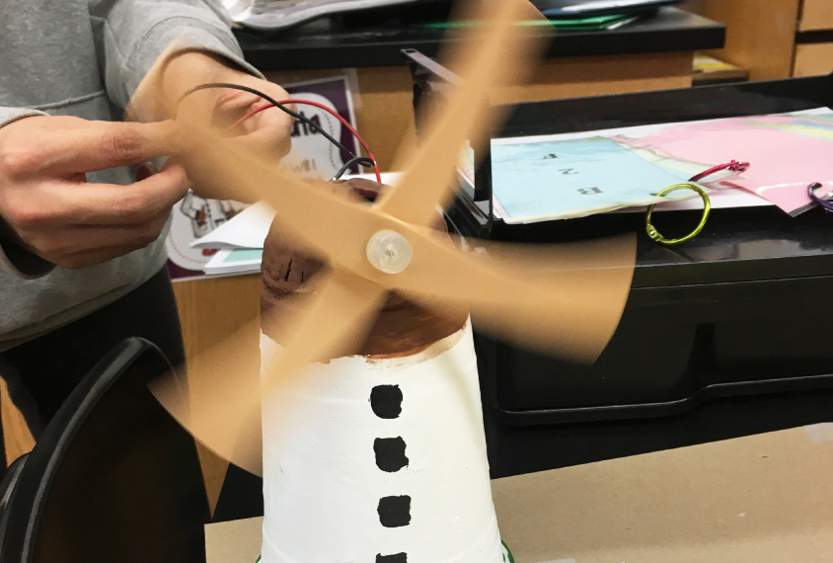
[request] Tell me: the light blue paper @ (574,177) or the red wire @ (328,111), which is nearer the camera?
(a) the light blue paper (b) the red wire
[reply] b
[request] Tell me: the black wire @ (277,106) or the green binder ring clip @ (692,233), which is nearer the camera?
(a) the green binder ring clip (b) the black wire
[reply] b
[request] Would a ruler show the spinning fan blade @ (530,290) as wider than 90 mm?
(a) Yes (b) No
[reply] b
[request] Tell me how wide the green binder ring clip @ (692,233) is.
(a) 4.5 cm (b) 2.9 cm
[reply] a
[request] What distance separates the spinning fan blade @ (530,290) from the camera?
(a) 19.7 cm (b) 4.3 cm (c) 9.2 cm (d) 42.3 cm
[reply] d
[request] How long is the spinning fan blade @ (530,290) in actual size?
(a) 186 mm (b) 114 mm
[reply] b
